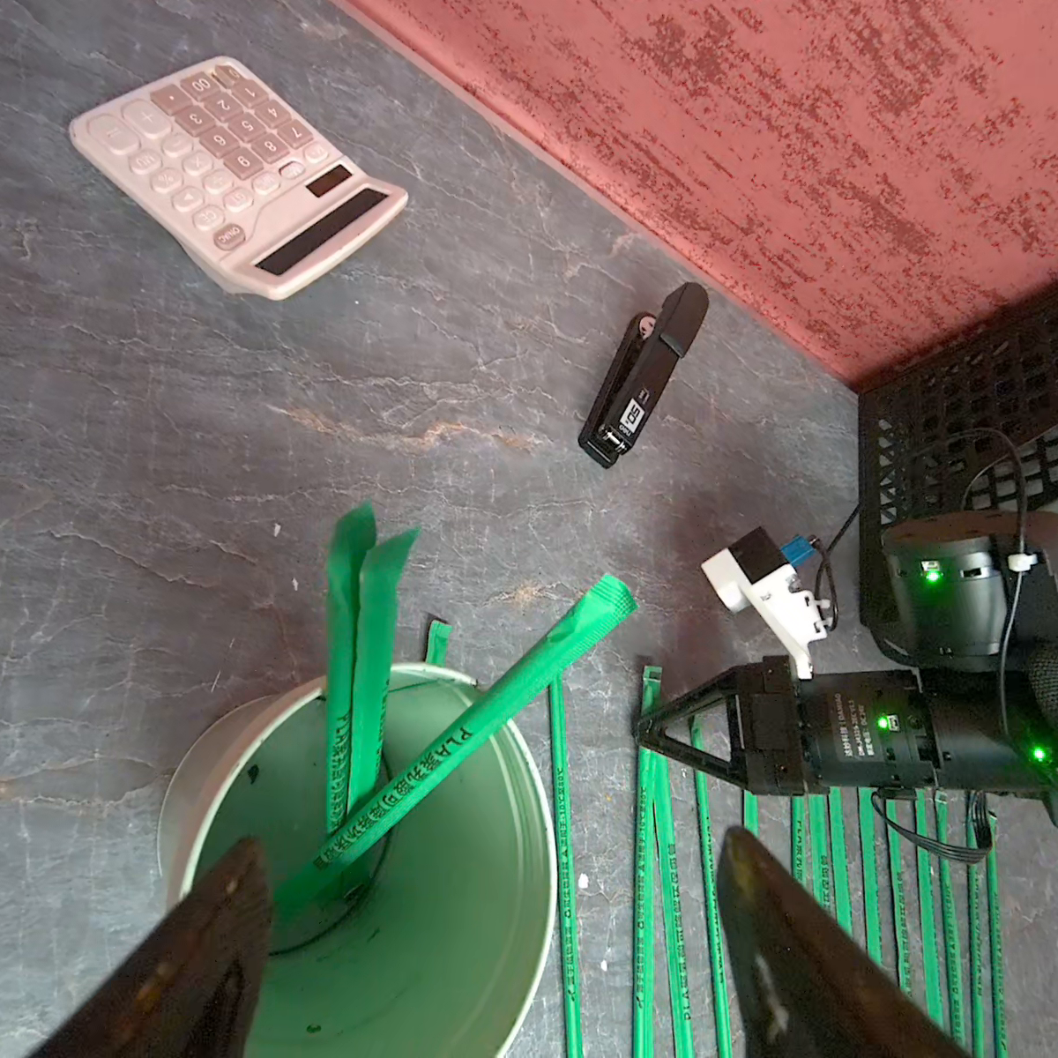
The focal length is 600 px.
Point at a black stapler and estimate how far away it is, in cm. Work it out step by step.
Pixel: (649, 370)
Edge pixels: (590, 456), (690, 282)
Apparent size = √((690 - 590)² + (456 - 282)²) = 201 px
Physical size ≈ 15.1 cm
Depth = focal length × physical size / apparent size = 600 × 15.1 / 201 = 45.1 cm
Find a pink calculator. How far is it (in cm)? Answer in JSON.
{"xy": [237, 173], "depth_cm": 33.4}
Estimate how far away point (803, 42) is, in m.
0.424
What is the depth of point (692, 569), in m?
0.464
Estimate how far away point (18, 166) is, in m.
0.301
